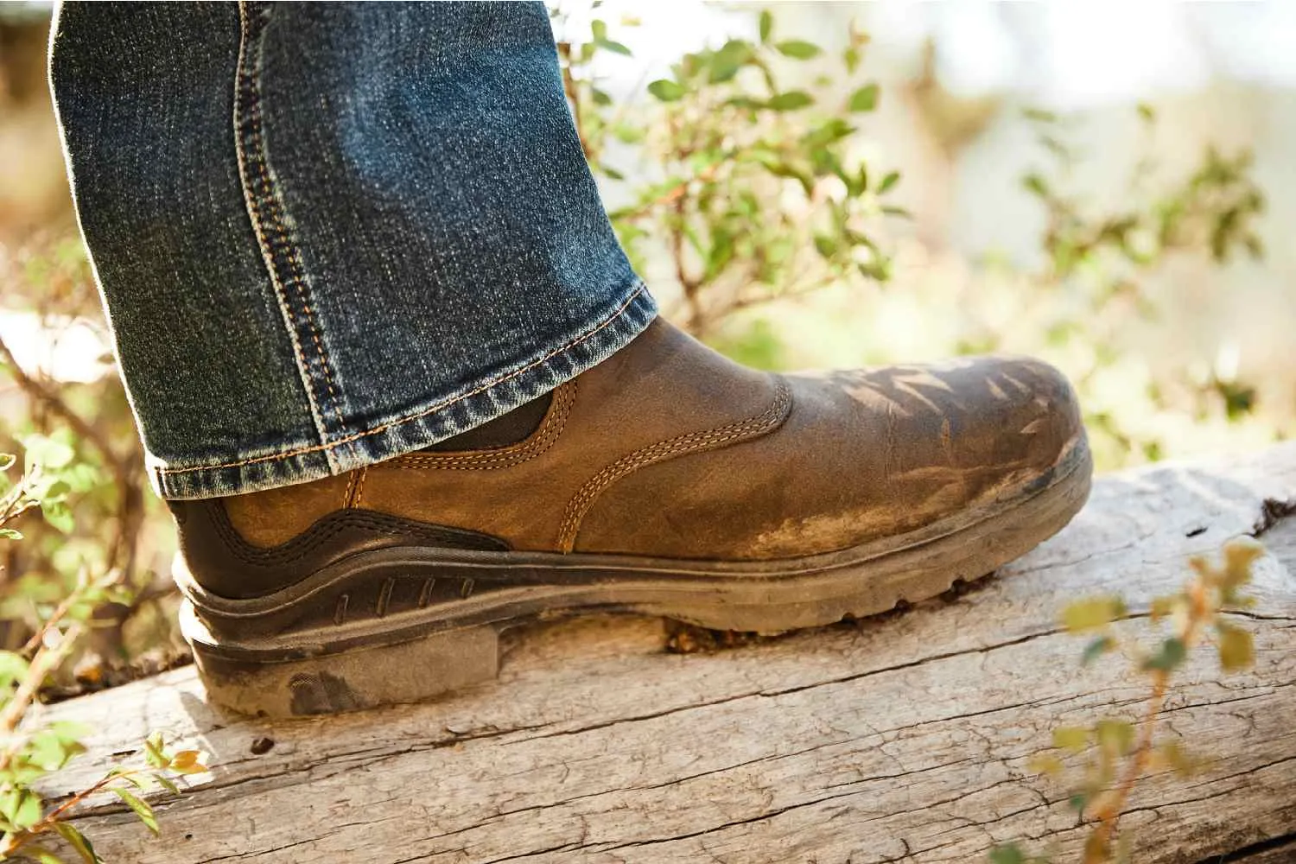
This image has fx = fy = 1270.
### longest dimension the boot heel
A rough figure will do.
about 10 centimetres

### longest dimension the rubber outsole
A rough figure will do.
about 30 centimetres

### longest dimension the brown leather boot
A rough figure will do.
about 31 centimetres

